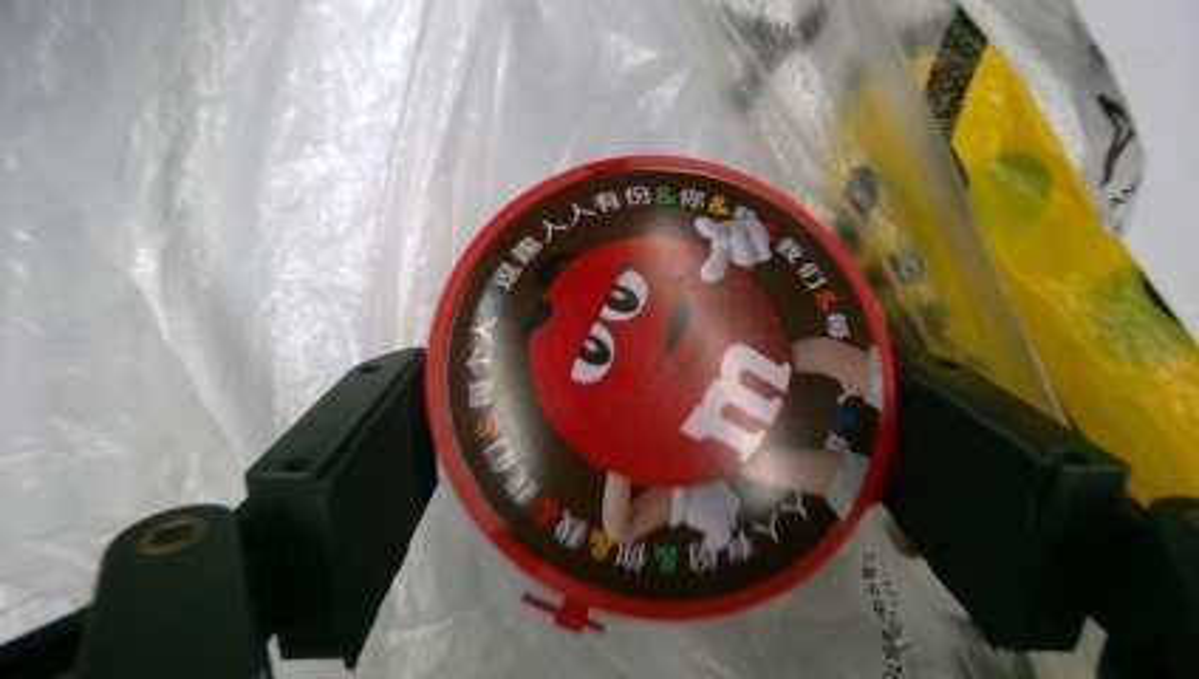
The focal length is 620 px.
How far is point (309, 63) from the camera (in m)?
0.174
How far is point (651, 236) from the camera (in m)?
0.074
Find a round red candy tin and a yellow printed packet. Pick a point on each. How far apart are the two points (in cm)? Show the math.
Round red candy tin: at (660, 386), depth ~ 6.9 cm
Yellow printed packet: at (1053, 267), depth ~ 8.9 cm
Difference across the image ~ 6.2 cm
Depth difference = 8.9 - 6.9 = 2.0 cm
Distance = sqrt(difference across the image**2 + depth difference**2) = sqrt(6.2**2 + 2.0**2) = 6.5 cm
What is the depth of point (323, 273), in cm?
16.0
